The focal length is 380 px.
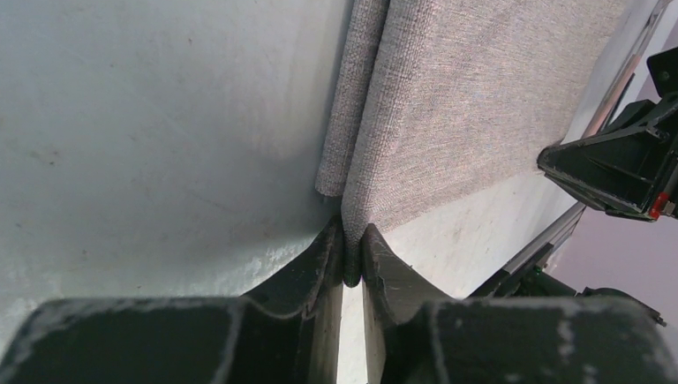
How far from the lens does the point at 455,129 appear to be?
173 millimetres

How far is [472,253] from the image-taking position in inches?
12.33

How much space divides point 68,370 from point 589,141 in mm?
334

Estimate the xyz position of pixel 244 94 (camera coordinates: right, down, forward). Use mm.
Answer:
(-24, -25, 99)

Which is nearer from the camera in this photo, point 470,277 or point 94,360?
point 94,360

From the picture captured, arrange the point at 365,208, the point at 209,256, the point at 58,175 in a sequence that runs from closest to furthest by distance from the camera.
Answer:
the point at 58,175 → the point at 209,256 → the point at 365,208

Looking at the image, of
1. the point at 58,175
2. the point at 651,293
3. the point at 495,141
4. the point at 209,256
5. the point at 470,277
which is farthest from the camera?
the point at 651,293

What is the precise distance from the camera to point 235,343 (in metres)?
0.032

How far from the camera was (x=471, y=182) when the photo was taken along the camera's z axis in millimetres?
223

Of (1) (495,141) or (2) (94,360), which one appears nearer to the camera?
(2) (94,360)

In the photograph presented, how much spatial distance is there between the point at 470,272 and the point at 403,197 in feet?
0.653

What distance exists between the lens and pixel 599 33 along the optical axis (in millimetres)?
266

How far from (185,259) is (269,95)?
5.2 centimetres

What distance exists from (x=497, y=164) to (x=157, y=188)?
8.13 inches

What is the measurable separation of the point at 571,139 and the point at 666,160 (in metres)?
0.123

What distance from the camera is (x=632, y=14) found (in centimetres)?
33.6

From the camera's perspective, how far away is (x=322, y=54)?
110 mm

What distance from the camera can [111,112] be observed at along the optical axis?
7.9cm

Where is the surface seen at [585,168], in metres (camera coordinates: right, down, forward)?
(0.189, -0.018, 0.281)

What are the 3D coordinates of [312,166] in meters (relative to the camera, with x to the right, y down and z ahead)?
(-0.009, -0.009, 0.128)

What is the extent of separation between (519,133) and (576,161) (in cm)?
8.1

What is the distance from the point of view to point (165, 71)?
8.3 cm

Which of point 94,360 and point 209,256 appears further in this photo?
point 209,256
